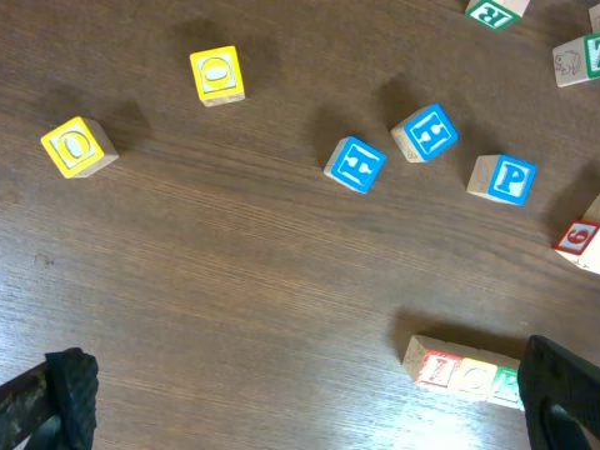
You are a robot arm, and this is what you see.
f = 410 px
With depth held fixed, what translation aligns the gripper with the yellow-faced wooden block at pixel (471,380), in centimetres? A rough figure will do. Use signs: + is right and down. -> [14, 17]
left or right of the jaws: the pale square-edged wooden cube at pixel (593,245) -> right
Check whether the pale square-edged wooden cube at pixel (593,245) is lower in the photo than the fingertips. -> no
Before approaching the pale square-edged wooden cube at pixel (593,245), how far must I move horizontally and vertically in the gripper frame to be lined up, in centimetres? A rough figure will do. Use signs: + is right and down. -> [23, 7]
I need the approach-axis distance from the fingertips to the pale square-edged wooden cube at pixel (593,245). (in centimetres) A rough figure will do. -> 20
